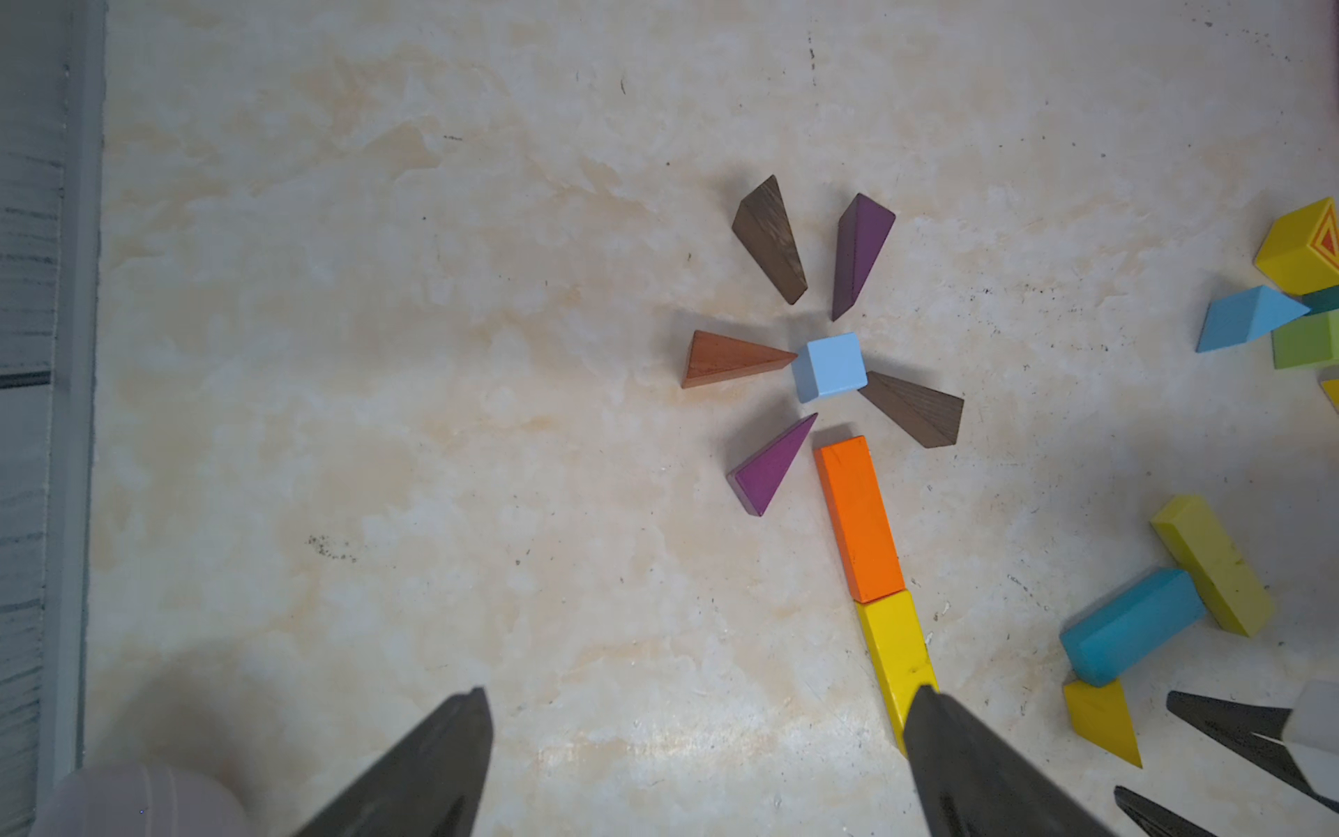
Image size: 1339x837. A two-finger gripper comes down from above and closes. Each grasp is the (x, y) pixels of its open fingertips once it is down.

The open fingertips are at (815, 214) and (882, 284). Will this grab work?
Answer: Yes

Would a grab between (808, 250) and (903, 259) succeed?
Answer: Yes

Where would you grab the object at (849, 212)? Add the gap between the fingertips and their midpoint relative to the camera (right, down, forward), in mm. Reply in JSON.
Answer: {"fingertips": [[821, 262], [882, 271]], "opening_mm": 39, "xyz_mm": [102, -101, 287]}

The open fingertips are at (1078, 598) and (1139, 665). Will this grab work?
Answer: Yes

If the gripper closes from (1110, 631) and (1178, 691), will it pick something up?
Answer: No

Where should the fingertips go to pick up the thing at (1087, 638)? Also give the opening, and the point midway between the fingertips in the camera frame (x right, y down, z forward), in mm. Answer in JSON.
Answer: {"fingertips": [[1066, 587], [1150, 676]], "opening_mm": 79, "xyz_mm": [269, 112, 298]}

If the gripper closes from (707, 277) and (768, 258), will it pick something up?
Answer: No

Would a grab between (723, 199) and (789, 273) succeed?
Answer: No

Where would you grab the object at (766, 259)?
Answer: [[718, 265], [808, 239]]

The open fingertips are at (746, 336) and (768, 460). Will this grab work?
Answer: No

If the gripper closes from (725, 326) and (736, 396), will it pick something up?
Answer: Yes

